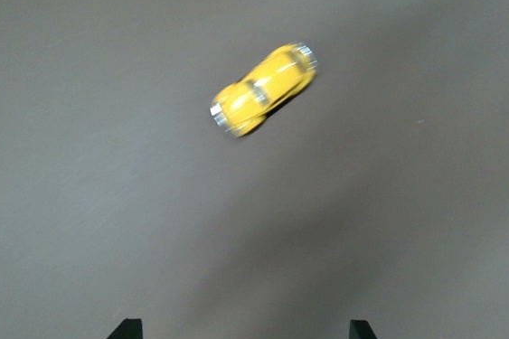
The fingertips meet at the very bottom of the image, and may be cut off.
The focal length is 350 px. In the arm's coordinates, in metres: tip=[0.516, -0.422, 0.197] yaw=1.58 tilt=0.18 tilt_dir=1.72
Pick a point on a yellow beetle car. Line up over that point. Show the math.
Yellow beetle car: at (241, 106)
Where the gripper would land: (224, 244)
Offset right in the picture ≈ 0.019 m
Offset up in the picture ≈ 0.138 m
Picture right, in the arm's axes = (cos(yaw), sin(yaw)) = (cos(1.58), sin(1.58)) = (-0.009, 1.000)
Picture up, in the arm's axes = (-sin(yaw), cos(yaw)) = (-1.000, -0.009)
Move = offset right × picture right + offset up × picture up = 0.019 × (-0.009, 1.000) + 0.138 × (-1.000, -0.009) = (-0.138, 0.018) m
New position = tip + move = (0.516, -0.422) + (-0.138, 0.018) = (0.378, -0.404) m
Distance to move = √((-0.138)² + 0.018²) = 0.139 m
Lined up before the move (within 0.02 m)? 0.139 ≥ 0.02, so no
